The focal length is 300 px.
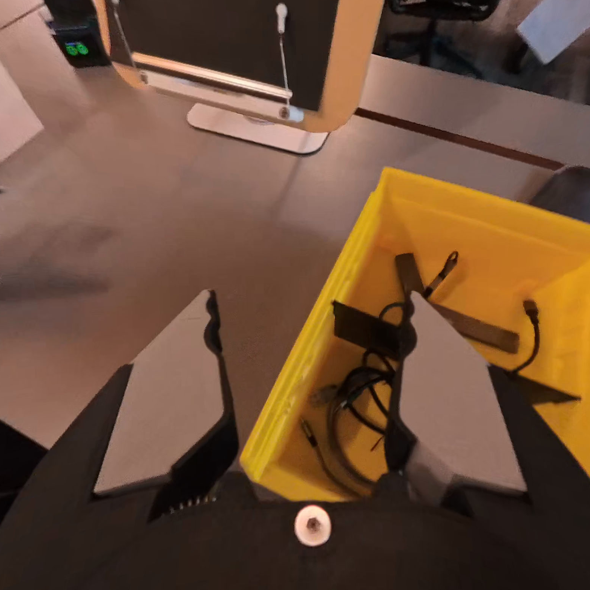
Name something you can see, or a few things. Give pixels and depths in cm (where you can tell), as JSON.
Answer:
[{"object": "board", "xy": [224, 14], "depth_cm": 36.0}, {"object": "cables", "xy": [334, 418]}, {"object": "yellow bin", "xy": [498, 222], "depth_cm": 28.0}]

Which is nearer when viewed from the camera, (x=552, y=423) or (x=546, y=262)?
(x=552, y=423)

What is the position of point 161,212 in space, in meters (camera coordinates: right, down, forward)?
(-0.176, -0.107, 0.427)

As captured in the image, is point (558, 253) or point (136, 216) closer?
point (558, 253)

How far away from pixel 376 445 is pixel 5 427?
0.529 metres

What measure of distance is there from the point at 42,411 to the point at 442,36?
273.9 centimetres

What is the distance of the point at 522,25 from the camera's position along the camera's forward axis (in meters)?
1.684

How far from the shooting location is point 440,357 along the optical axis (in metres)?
0.088

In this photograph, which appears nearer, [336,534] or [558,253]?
[336,534]

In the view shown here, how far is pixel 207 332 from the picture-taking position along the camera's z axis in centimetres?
10.3

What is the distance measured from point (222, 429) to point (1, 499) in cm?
54.9

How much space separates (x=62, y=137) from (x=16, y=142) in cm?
6.0

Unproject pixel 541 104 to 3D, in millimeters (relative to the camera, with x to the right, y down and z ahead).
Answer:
(401, -304, 494)

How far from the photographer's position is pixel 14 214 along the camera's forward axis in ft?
1.440

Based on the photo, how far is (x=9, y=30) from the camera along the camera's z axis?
0.687 metres

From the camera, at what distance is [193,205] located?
430mm

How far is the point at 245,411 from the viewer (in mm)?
292

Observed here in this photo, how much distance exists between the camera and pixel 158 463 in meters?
0.061
